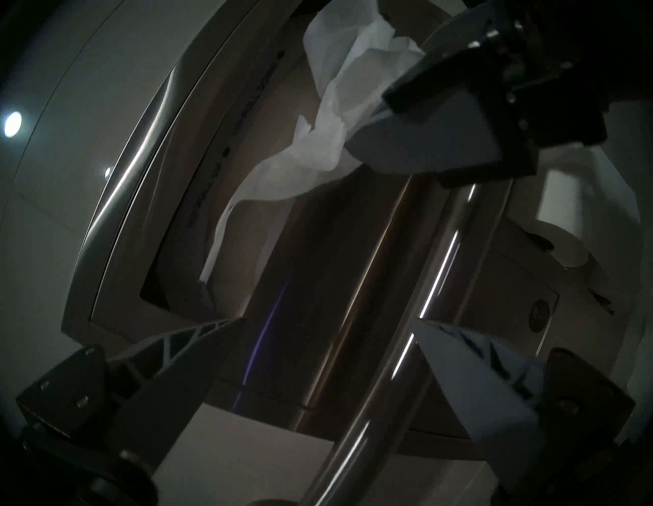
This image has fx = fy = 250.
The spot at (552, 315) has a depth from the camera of 0.25 meters.
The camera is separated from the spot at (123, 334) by 0.17 meters.
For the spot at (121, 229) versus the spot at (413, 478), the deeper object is the spot at (413, 478).
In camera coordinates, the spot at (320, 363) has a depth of 0.20 meters.
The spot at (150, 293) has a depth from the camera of 0.18 meters.
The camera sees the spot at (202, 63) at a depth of 0.17 meters.
